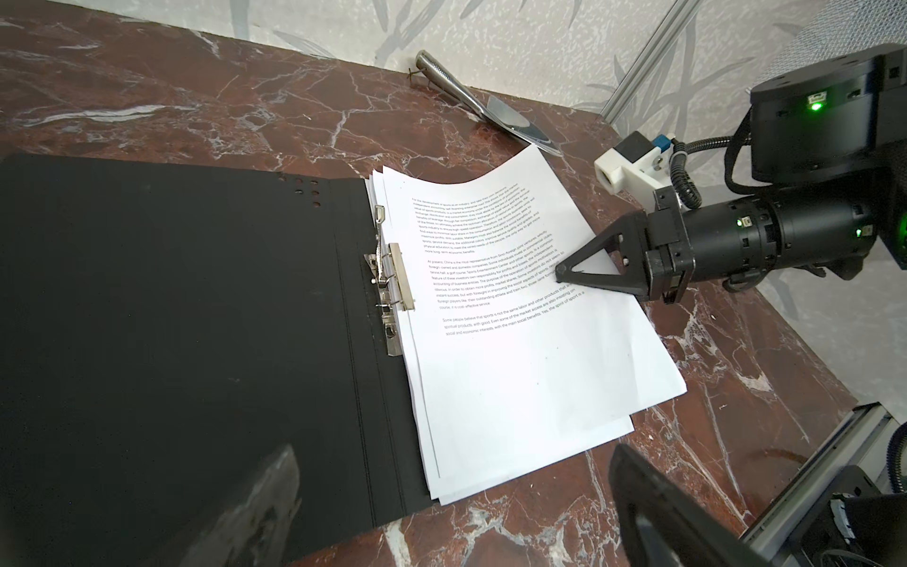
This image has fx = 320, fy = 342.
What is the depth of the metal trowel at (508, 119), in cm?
53.6
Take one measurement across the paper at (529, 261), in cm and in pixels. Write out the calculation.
Real size ≈ 31.9 cm
Opposite edges: (514, 158), (557, 447)
Apparent size = √((557 - 514)² + (447 - 158)²) = 292 px
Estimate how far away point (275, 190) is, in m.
0.317
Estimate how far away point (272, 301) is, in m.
0.255
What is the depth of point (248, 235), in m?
0.280
